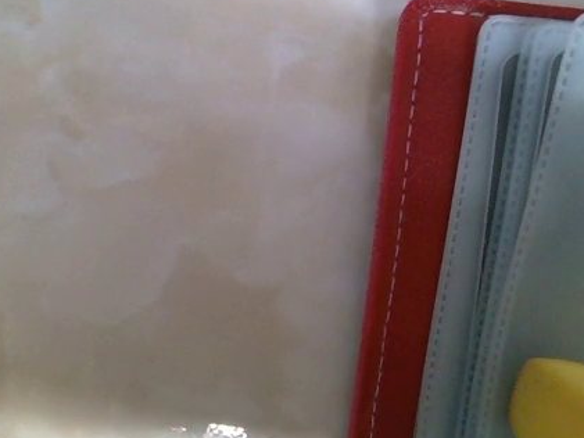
What depth would a depth sensor at the camera report for the point at x=427, y=122, in metres? Return JSON.

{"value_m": 0.094}

What depth would a depth sensor at the camera report for the point at x=290, y=359, in metres? Return JSON.

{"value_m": 0.105}

What depth would a depth sensor at the camera report for the point at x=71, y=380, in metres? Return JSON.

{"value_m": 0.103}

What depth would a depth sensor at the camera report for the point at x=437, y=241, in metres? Return JSON.

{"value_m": 0.097}

What depth would a depth sensor at the camera report for the point at x=394, y=65, in metres? Return JSON.

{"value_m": 0.097}

What depth would a depth sensor at the camera report for the point at x=215, y=126, in metres? Return JSON.

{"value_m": 0.098}

Kindly provide the distance between the point at x=71, y=380 and the point at x=311, y=93. (Unit: metres) Return JSON.

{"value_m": 0.071}

the depth at the point at x=311, y=93, in metres? Return JSON.

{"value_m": 0.098}

